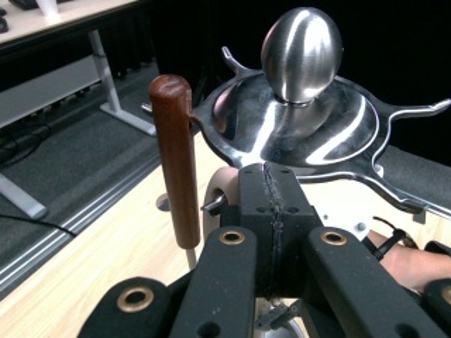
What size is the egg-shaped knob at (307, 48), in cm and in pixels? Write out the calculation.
Real size ≈ 3.4 cm
Edges: (271, 85), (333, 22)
Size in pixels = sqrt((333 - 271)^2 + (85 - 22)^2) = 88 px
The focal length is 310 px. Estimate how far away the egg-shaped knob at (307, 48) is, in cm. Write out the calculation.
Distance from the camera = focal length * real size / size in pixels = 310 * 3.4 / 88 = 12.0 cm
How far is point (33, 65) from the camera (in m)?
1.50
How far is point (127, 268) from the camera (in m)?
0.51
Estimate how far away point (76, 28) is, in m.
1.04
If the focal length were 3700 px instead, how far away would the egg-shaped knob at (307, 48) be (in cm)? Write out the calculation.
Distance from the camera = focal length * real size / size in pixels = 3700 * 3.4 / 88 = 143.0 cm
